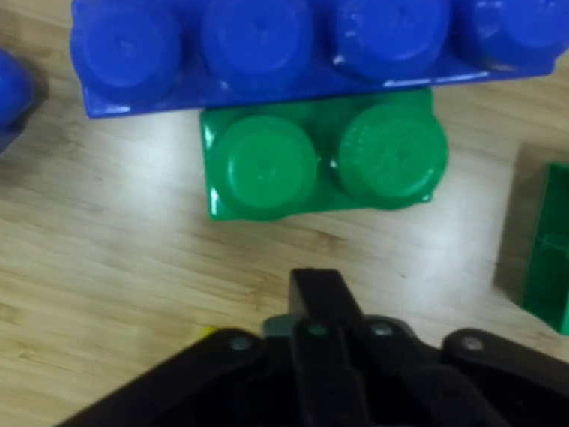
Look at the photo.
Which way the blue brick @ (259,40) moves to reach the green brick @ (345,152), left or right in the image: right.
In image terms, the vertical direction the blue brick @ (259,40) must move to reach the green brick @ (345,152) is down.
